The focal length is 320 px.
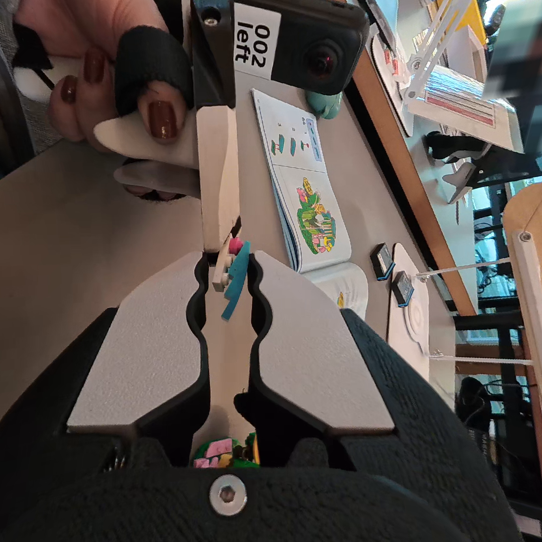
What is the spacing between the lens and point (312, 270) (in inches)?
14.09

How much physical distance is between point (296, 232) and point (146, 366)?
26.8cm

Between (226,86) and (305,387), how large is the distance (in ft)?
0.369

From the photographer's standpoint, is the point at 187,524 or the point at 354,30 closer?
the point at 187,524

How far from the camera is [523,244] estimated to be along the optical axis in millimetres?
464

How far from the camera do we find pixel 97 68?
0.138 meters

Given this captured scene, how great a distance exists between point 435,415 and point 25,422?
0.275ft

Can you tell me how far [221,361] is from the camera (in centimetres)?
23.7

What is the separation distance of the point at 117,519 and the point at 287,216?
297mm

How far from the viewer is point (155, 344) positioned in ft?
0.259

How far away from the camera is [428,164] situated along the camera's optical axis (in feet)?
2.229

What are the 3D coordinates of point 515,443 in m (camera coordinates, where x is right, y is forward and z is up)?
(1.047, 1.535, -0.758)

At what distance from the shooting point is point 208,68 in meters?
0.125

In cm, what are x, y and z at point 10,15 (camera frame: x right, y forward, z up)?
(-12.7, 14.0, 12.4)

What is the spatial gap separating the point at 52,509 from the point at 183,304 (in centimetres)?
5.6

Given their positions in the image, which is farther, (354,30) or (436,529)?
(354,30)

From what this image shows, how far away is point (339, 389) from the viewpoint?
73 millimetres

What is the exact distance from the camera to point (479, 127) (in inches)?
23.09

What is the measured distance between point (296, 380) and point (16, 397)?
143 millimetres

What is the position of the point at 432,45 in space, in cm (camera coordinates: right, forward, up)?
(23.0, 50.7, 32.9)
